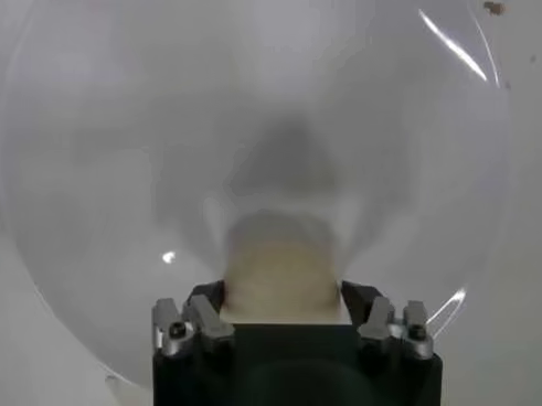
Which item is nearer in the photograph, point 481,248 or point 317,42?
point 317,42

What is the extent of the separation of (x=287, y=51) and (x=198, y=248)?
0.463ft

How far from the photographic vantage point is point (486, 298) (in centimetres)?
27.2

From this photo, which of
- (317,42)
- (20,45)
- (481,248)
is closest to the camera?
(20,45)

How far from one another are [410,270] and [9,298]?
27.2 centimetres

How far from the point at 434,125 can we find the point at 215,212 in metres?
0.16

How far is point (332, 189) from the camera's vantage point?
0.24 m

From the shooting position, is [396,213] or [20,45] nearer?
[20,45]

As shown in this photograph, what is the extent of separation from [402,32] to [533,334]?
249 millimetres

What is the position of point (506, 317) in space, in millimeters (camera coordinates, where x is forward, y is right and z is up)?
(276, 180, -87)

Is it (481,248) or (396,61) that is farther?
(481,248)

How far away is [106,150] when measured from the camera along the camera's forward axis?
22.0 centimetres

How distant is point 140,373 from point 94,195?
113 millimetres

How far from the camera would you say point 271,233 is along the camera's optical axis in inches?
9.53

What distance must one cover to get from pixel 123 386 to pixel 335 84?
248 millimetres

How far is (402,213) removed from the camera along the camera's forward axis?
25.5 cm

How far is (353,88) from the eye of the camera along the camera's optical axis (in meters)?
0.24

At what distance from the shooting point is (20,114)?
0.20 metres

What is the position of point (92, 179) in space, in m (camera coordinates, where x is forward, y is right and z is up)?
(0.219, -0.109, 0.014)

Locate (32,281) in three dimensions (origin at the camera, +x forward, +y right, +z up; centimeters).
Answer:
(20.9, -14.0, -4.6)

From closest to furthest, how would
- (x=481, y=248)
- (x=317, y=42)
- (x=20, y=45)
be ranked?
(x=20, y=45) → (x=317, y=42) → (x=481, y=248)

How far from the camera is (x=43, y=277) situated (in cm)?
21.1

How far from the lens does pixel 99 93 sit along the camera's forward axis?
0.706 feet
